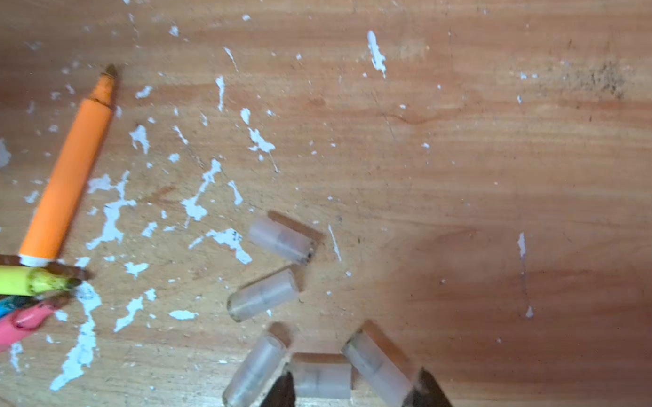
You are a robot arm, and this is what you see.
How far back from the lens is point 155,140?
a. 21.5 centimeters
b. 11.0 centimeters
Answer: a
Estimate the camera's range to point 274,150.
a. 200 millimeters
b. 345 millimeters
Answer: a
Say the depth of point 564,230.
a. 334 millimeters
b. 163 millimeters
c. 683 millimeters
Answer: b
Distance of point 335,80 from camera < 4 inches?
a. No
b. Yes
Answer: a
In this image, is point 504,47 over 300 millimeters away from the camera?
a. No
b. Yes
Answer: a
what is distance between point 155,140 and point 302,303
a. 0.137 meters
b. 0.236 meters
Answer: a
